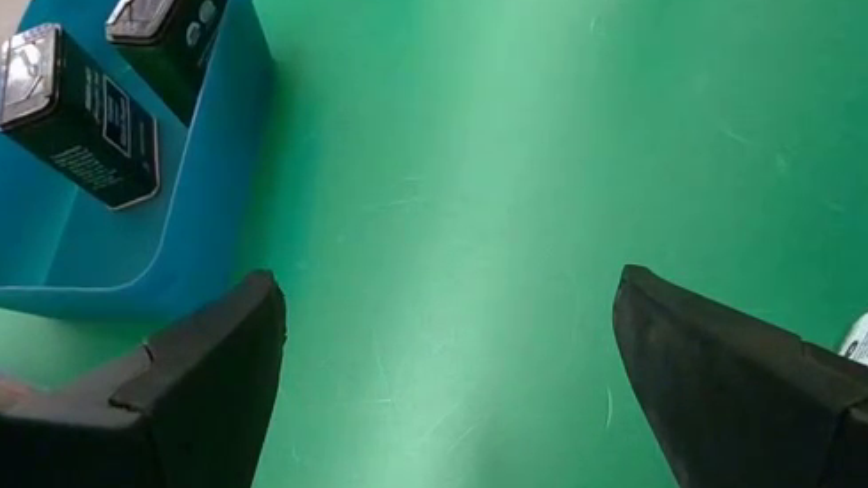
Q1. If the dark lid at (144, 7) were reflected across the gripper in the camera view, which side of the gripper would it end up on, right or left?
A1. right

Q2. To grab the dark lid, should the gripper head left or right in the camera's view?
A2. left

